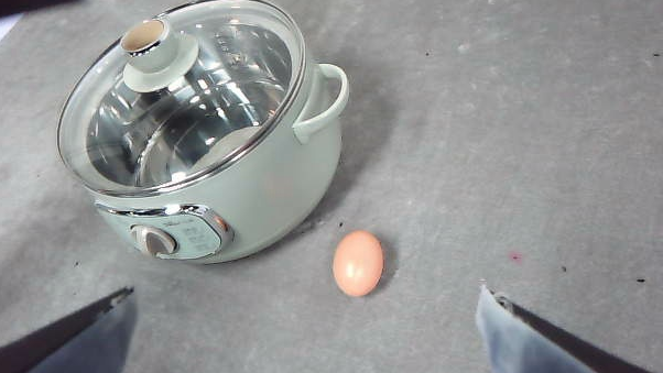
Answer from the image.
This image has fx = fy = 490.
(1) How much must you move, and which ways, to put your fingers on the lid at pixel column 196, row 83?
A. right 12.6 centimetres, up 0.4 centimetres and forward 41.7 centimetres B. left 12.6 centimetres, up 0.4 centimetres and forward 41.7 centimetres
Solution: B
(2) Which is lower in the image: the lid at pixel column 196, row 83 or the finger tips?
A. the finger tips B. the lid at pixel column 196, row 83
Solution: A
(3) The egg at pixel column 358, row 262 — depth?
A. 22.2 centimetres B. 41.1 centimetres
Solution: B
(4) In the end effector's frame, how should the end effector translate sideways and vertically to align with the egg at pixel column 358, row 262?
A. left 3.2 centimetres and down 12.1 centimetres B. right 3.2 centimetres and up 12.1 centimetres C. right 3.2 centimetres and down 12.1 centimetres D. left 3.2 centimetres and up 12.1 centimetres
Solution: C
